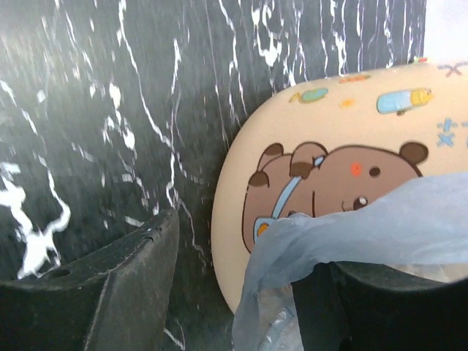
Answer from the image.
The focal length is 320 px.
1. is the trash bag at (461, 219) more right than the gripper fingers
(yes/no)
yes
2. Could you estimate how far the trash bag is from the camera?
about 97mm
